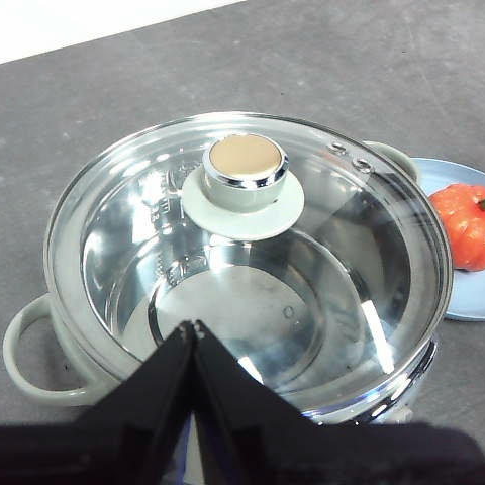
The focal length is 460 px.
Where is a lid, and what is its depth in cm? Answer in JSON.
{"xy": [326, 305], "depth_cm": 32.7}
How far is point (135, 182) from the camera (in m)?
0.34
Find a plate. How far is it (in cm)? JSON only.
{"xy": [479, 297], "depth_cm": 40.7}
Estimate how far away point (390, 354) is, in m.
0.23
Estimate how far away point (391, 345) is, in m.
0.23
